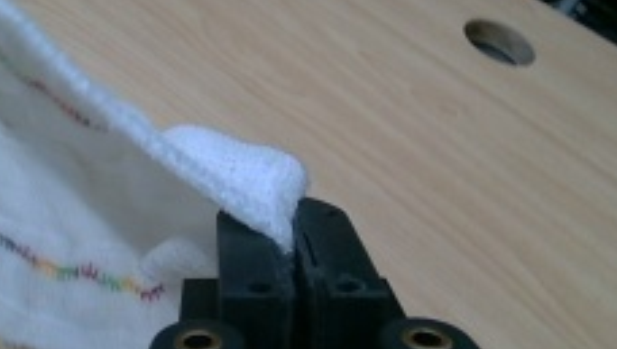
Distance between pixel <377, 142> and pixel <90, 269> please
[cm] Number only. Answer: 16.2
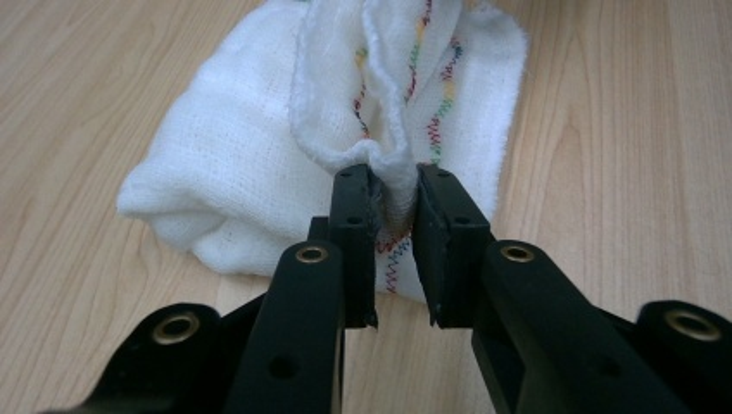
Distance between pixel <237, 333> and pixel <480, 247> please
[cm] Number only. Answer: 4.9
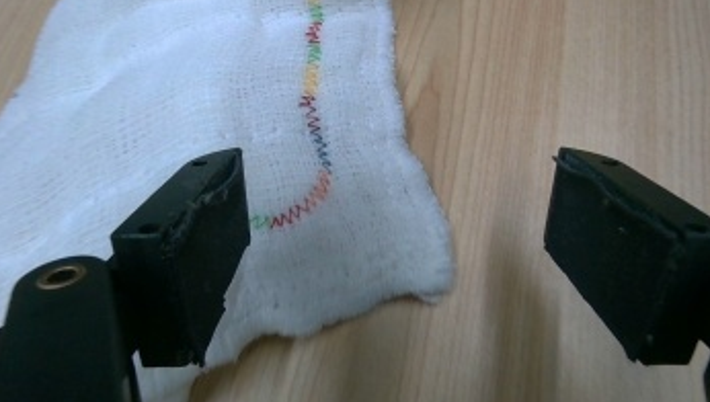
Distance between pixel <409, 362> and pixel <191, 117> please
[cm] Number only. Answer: 9.8
